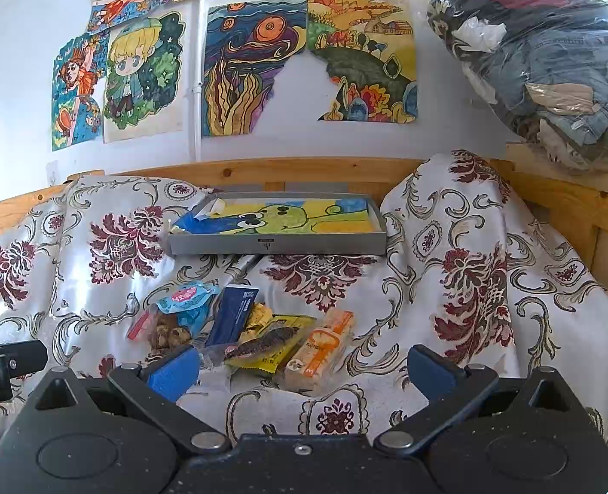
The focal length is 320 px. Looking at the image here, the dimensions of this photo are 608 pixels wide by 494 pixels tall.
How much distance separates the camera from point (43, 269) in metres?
0.405

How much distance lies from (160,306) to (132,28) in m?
0.821

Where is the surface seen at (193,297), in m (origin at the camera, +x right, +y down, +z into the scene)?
(-0.144, 0.065, 0.397)

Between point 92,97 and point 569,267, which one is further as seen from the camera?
point 92,97

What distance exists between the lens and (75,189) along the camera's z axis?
52.8cm

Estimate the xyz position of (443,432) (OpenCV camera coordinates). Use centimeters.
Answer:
(2.8, 3.7, 5.2)

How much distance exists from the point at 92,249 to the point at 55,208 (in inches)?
7.54

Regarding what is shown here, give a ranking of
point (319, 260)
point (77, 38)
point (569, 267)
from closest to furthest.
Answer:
1. point (569, 267)
2. point (319, 260)
3. point (77, 38)

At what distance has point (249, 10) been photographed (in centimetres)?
64.1

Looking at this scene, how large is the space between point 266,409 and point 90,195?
54.5 cm

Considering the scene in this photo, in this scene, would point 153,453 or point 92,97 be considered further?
point 92,97

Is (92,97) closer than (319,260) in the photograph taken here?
No

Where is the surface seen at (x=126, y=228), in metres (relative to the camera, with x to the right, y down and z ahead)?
(-0.320, -0.038, 0.516)

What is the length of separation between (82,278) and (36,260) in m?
0.126

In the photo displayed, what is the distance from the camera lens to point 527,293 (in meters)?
0.268

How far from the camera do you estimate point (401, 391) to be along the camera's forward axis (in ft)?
0.866

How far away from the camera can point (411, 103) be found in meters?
0.687

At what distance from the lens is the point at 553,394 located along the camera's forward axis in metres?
0.058

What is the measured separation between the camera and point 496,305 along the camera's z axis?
0.838ft

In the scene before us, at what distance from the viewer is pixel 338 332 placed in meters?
0.330

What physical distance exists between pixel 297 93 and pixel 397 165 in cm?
28.7

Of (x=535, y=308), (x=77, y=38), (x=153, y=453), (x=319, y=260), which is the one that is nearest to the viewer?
(x=153, y=453)

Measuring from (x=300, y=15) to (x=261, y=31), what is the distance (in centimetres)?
10.3
